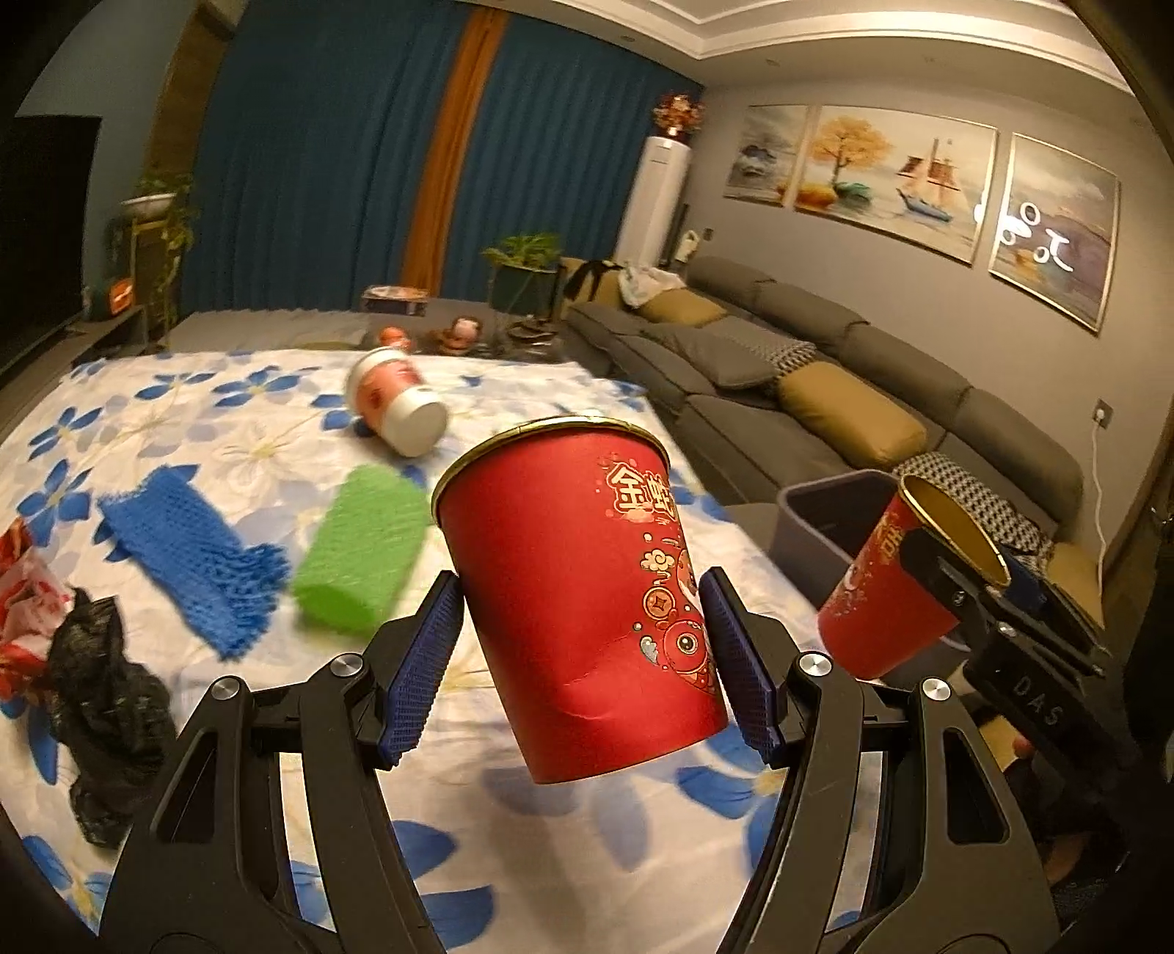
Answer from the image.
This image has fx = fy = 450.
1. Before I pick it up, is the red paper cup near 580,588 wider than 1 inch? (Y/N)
Y.
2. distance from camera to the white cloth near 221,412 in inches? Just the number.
12.3
